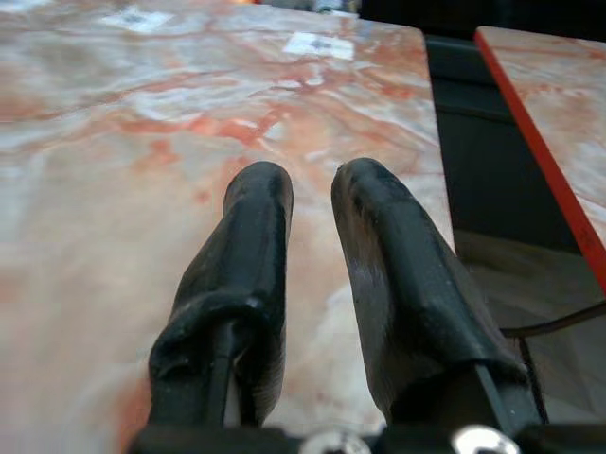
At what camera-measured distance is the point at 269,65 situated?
0.433m

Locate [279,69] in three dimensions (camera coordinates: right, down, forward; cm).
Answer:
(-2.6, -17.0, 42.7)

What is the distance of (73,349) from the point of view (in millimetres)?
161

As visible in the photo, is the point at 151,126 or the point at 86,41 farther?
the point at 86,41

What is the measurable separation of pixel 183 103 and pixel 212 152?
8.5 cm

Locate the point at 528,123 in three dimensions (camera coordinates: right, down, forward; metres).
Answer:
(0.224, -0.098, 0.378)

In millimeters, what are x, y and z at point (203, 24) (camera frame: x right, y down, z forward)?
(-140, -276, 533)

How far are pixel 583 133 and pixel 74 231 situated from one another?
43.3 cm

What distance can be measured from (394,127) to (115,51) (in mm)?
314

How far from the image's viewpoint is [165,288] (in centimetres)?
19.0

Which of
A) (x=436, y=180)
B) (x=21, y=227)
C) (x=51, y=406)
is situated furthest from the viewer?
(x=436, y=180)

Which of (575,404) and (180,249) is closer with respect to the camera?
(180,249)

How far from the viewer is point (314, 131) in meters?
0.326

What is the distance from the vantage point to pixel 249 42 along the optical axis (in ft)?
1.615

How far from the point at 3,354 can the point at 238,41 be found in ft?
1.452

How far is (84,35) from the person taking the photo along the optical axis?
0.447 metres

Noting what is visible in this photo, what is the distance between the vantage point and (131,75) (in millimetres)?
374

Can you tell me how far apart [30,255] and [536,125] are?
1.365 ft

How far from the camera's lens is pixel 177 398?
6.4 centimetres

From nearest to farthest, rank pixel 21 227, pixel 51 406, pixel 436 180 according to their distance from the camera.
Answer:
pixel 51 406
pixel 21 227
pixel 436 180

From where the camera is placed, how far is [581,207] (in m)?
0.270
